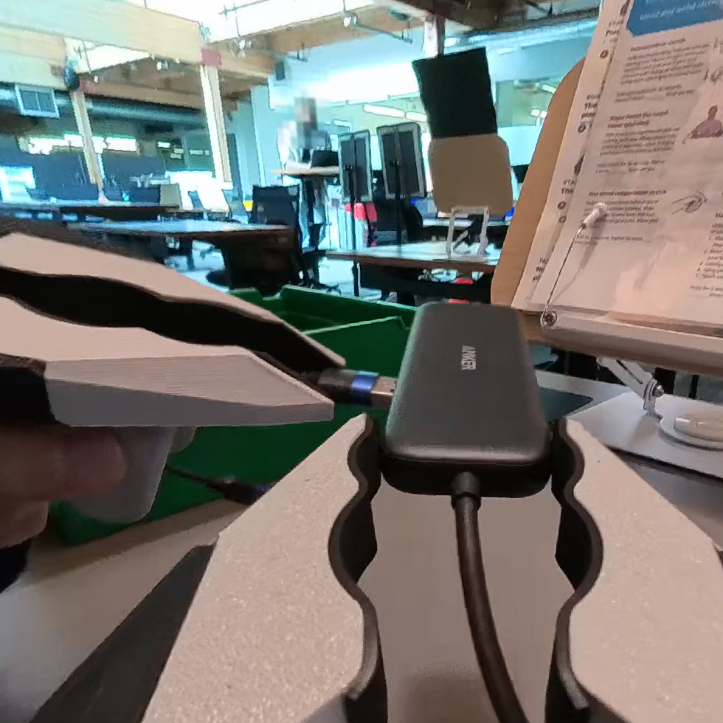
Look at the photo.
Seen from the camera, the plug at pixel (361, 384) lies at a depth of 16.8 cm.
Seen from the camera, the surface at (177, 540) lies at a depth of 35.9 cm.
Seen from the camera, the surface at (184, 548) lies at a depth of 34.7 cm.
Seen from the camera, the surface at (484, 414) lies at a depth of 14.2 cm.
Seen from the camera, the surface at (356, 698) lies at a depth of 6.5 cm.
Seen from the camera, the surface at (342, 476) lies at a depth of 10.9 cm.
